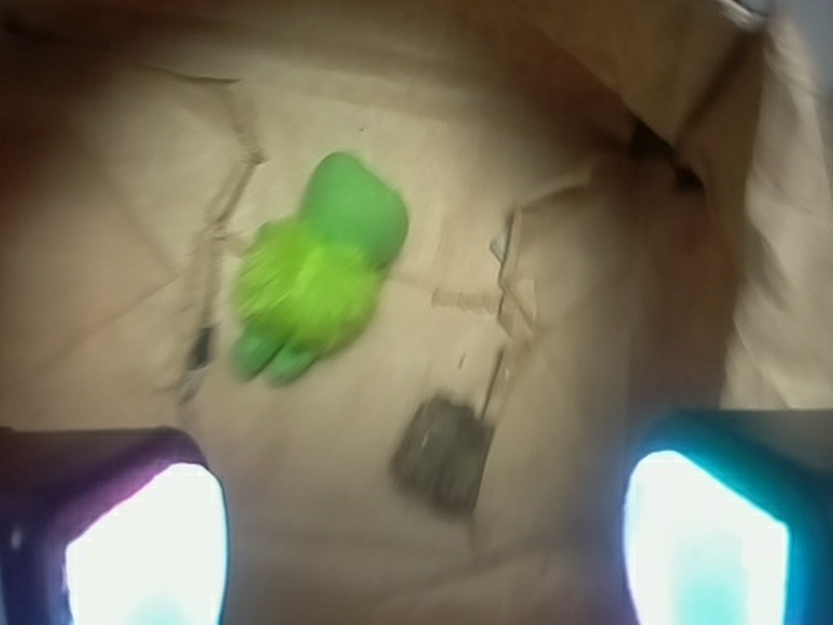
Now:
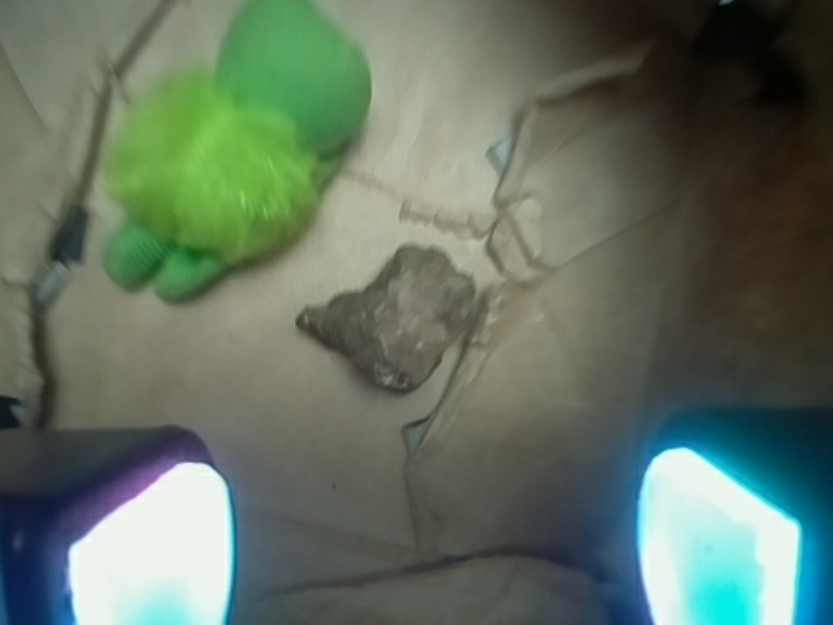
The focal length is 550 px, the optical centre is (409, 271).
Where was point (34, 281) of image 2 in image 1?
[177, 384]
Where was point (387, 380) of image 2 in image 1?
[435, 425]
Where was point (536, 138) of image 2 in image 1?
[524, 231]
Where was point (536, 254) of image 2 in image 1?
[534, 318]
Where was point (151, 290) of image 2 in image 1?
[261, 380]
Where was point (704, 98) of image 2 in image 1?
[642, 189]
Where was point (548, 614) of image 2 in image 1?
[579, 586]
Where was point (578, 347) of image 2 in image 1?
[574, 382]
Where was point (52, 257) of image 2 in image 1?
[188, 365]
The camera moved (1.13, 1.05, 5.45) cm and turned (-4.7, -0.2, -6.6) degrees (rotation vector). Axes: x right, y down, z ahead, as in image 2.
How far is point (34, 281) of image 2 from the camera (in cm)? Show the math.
In image 1: (177, 384)
Lens distortion: too large to triangulate
Depth by eye ~ 12.8 cm
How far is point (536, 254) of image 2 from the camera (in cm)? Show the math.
In image 1: (534, 318)
Lens distortion: small
Without the rotation = (534, 318) rotated by (4.7, 0.2, 6.6) degrees = (532, 287)
Disparity in y = 287 - 254 = 33 px
Pixels from centre = 287 - 271 = 16 px
Depth = (focal length * move down - pixels from centre * move ahead) / disparity = (550 * 1.05 - 16 * 5.45) / 33 = (577.5 - 87.2) / 33 = 490.3 / 33 = 14.9 cm
